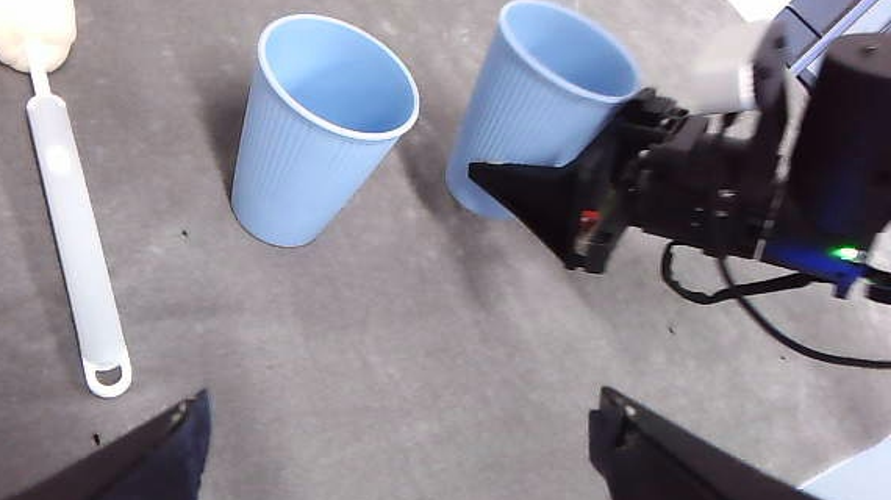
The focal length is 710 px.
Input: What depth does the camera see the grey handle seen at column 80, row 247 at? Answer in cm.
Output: 33.2cm
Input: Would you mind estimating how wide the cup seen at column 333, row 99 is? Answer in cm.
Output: 7.6cm
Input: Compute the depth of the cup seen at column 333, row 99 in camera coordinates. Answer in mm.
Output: 397mm
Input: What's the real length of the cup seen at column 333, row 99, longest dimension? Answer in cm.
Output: 11.9cm
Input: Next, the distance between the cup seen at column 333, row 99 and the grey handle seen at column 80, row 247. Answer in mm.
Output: 155mm
